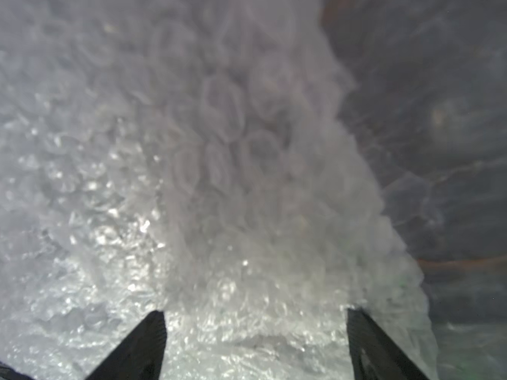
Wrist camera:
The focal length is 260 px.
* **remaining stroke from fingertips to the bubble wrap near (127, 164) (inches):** 0.4
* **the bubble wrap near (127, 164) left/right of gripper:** left
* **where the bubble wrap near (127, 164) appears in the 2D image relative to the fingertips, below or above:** above
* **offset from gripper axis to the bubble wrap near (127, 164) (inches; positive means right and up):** (-1.5, 2.3)
